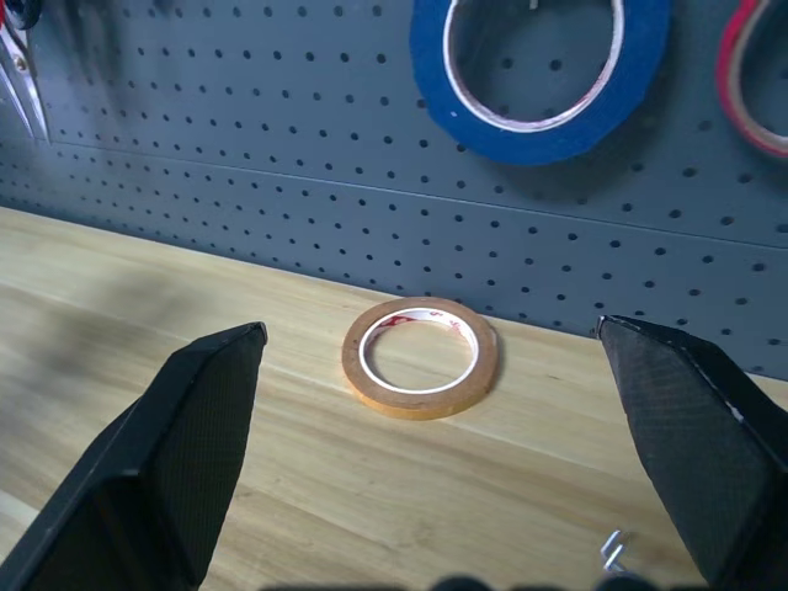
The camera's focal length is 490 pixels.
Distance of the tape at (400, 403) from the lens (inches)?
about 11.7 inches

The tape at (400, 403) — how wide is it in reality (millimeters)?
about 103 millimeters

